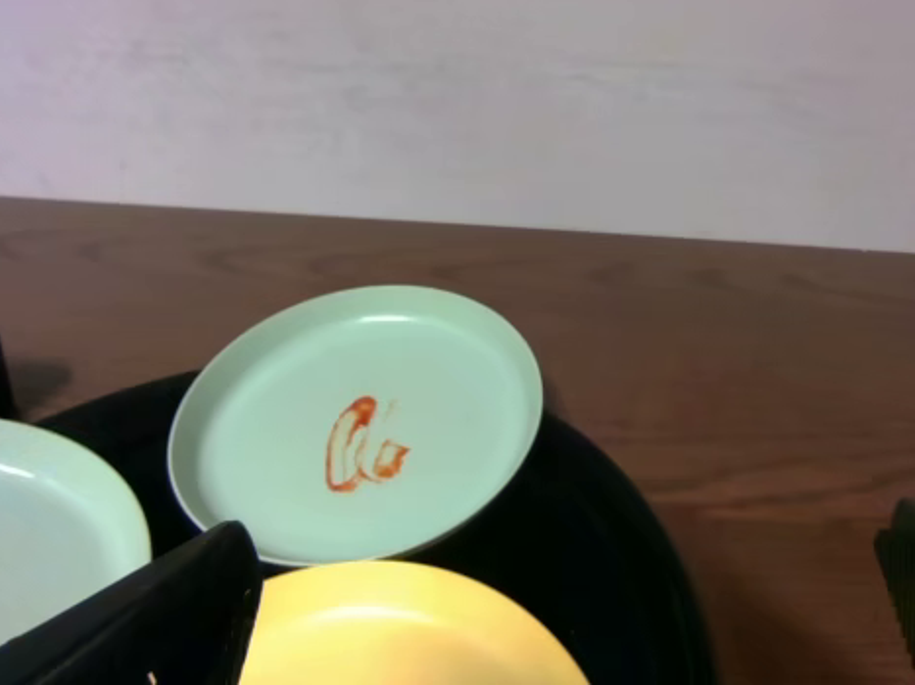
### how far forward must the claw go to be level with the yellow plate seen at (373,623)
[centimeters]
10.7 centimeters

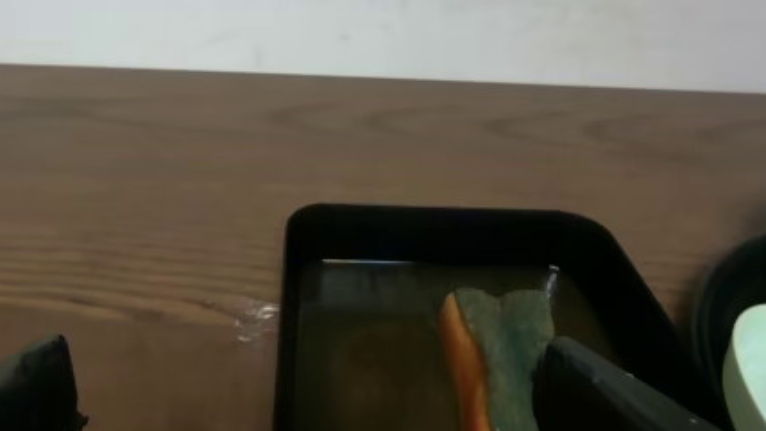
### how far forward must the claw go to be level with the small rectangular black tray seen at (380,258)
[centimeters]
22.4 centimeters

